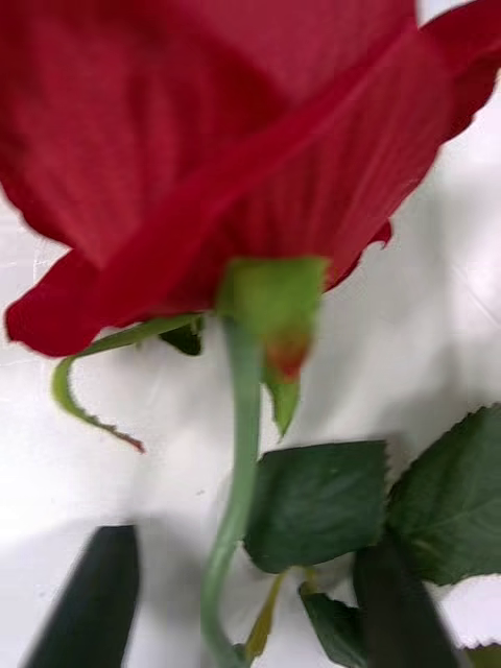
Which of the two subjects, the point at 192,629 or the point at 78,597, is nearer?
the point at 78,597

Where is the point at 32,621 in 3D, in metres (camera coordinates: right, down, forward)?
(-0.055, 0.073, 0.103)

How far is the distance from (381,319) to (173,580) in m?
0.09

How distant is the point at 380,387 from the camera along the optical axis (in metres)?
0.11

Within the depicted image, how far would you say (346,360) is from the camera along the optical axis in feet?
0.36

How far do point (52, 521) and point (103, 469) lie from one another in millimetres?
18

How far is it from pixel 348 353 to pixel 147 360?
53 millimetres

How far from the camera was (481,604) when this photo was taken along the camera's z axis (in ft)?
0.37

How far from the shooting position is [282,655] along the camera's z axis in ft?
0.35

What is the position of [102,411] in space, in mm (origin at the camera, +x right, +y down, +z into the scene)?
(-37, 20, 105)

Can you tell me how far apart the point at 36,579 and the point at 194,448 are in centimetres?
5.2

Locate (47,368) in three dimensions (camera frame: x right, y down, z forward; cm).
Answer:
(-5.1, 0.9, 10.4)

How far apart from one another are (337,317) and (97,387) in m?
0.07

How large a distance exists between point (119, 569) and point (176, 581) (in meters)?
0.02

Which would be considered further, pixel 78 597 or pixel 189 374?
pixel 189 374

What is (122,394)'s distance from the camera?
10.5 centimetres

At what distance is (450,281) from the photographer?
112 millimetres

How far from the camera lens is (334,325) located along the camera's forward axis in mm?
110

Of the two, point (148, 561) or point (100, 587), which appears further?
point (148, 561)

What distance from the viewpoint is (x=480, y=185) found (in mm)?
114

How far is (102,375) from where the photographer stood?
10.5 centimetres
